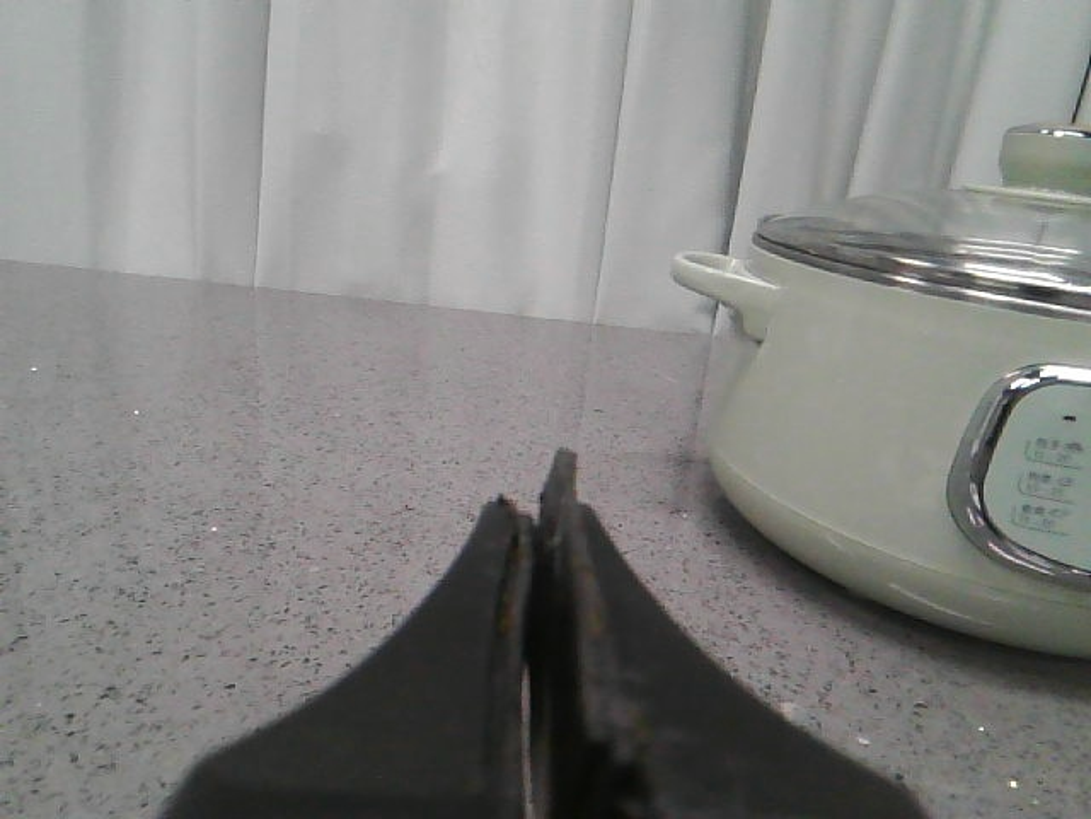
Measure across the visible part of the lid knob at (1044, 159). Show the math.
True span ≈ 2.6 cm
Edge pixels: (1044, 125), (1044, 188)
Apparent span = 188 − 125 = 63 px
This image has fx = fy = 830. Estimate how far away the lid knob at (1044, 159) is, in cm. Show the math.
Depth = focal length × true span / apparent span = 830 × 2.6 / 63 = 34.3 cm
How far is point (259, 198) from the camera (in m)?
0.761
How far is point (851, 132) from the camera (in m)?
0.757
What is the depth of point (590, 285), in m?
0.792
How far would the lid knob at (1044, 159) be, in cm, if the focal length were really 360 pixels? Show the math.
Depth = focal length × true span / apparent span = 360 × 2.6 / 63 = 14.9 cm
